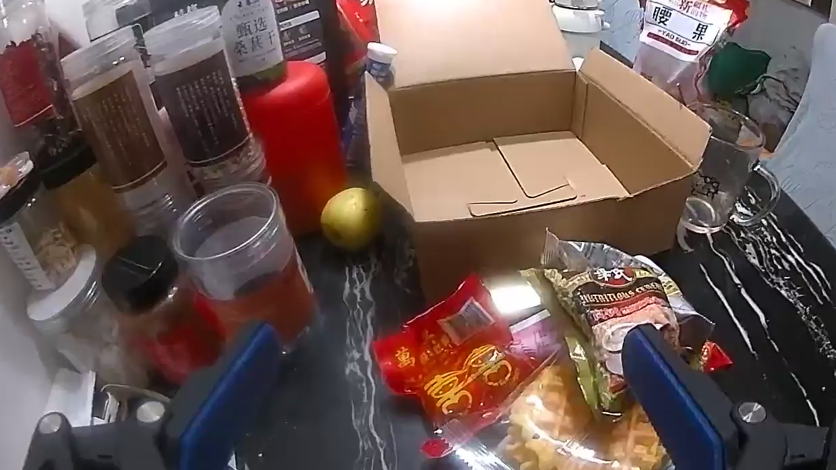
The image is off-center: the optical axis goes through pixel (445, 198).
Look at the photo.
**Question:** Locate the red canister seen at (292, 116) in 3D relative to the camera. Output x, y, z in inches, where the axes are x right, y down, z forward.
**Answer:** -5.0, -2.8, 12.7

